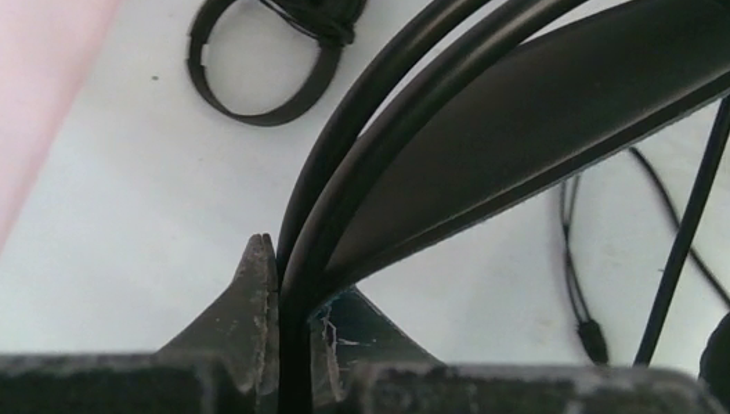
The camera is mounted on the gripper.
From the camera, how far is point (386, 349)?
8.0 cm
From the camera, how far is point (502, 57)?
9.1 cm
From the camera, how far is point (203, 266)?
51.9 cm
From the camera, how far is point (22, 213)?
63.0 cm
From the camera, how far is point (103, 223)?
57.7 cm
